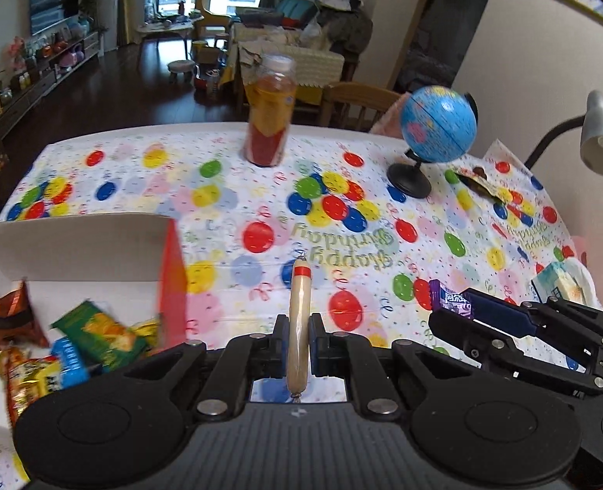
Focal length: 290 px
distant one of the blue globe at (437, 125), the pale sausage stick at (299, 304)	the blue globe
farthest of pixel (111, 230) and the purple candy wrapper at (450, 300)	pixel (111, 230)
nearest pick (pixel (372, 207), pixel (292, 327))	pixel (292, 327)
pixel (340, 33) vs pixel (534, 332) nearer camera	pixel (534, 332)
